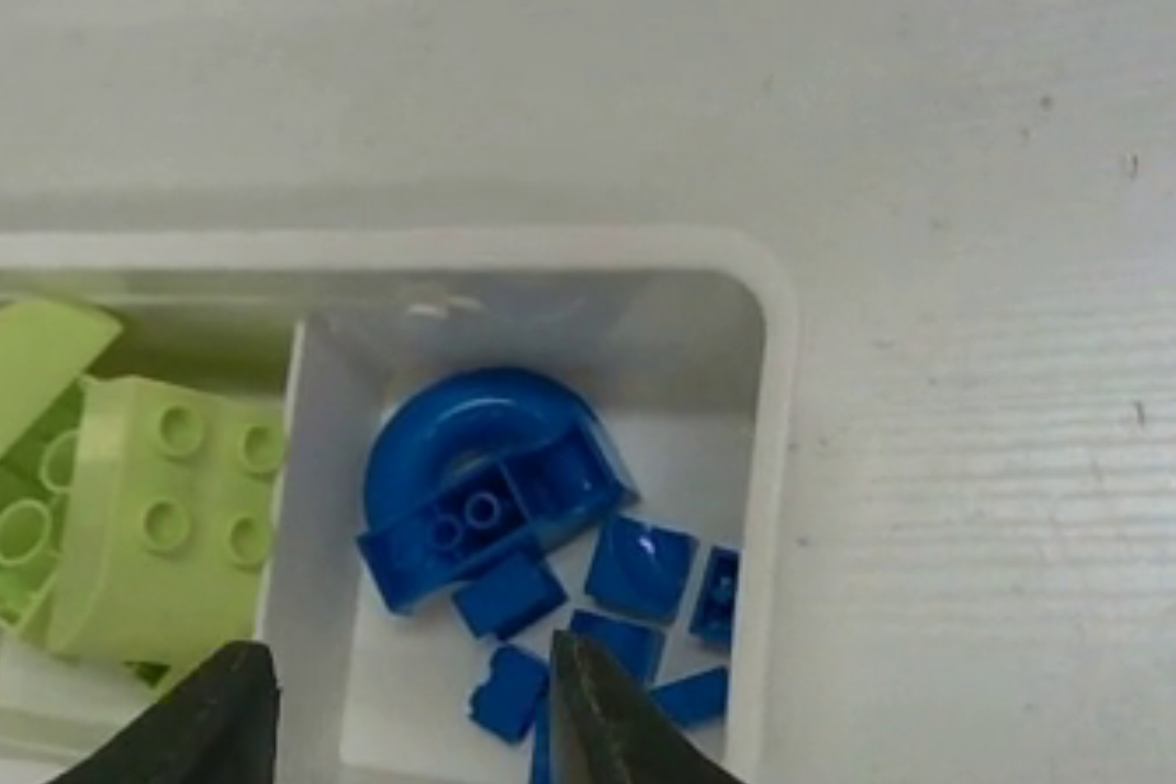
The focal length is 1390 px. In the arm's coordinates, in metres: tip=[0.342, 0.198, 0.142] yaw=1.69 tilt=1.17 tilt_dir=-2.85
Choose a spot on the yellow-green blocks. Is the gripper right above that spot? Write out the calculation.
Yellow-green blocks: at (120, 519)
Spot straight below the gripper: (676, 744)
Error right in the image ≈ -0.072 m
Error up in the image ≈ 0.035 m
Image right, in the arm's axes = (cos(yaw), sin(yaw)) = (cos(1.69), sin(1.69)) = (-0.119, 0.993)
Image up, in the arm's axes = (-sin(yaw), cos(yaw)) = (-0.993, -0.119)
Move = error right * image right + error up * image up = -0.072 * (-0.119, 0.993) + 0.035 * (-0.993, -0.119) = (-0.026, -0.076) m
New position = tip + move = (0.342, 0.198) + (-0.026, -0.076) = (0.316, 0.122) m
Distance to move = sqrt((-0.026)^2 + (-0.076)^2) = 0.080 m
Lined up (within 0.02 m)? 0.080 >= 0.02, so no
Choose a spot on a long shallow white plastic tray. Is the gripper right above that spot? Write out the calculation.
Long shallow white plastic tray: at (768, 390)
Spot straight below the gripper: (676, 744)
Error right in the image ≈ 0.032 m
Error up in the image ≈ 0.042 m
Image right, in the arm's axes = (cos(yaw), sin(yaw)) = (cos(1.69), sin(1.69)) = (-0.119, 0.993)
Image up, in the arm's axes = (-sin(yaw), cos(yaw)) = (-0.993, -0.119)
Move = error right * image right + error up * image up = 0.032 * (-0.119, 0.993) + 0.042 * (-0.993, -0.119) = (-0.046, 0.027) m
New position = tip + move = (0.342, 0.198) + (-0.046, 0.027) = (0.296, 0.225) m
Distance to move = sqrt((-0.046)^2 + 0.027^2) = 0.053 m
Lined up (within 0.02 m)? 0.053 >= 0.02, so no
